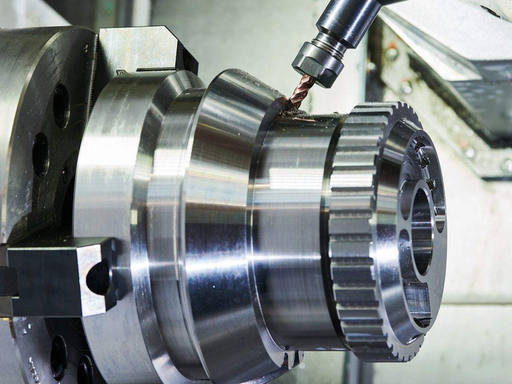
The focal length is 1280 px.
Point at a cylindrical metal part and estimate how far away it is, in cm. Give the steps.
Pixel: (295, 232)
Edge pixels: (293, 118), (298, 349)
Apparent size = sqrt((298 - 293)^2 + (349 - 118)^2) = 231 px
Real size: about 13.9 cm
Depth = focal length * real size / apparent size = 1280 * 13.9 / 231 = 77.0 cm
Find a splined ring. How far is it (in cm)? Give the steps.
Pixel: (382, 234)
Edge pixels: (382, 103), (384, 360)
Apparent size = sqrt((384 - 382)^2 + (360 - 103)^2) = 257 px
Real size: about 15.1 cm
Depth = focal length * real size / apparent size = 1280 * 15.1 / 257 = 75.2 cm
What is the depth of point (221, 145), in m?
0.781
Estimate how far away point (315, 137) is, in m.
0.790
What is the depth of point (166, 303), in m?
0.769
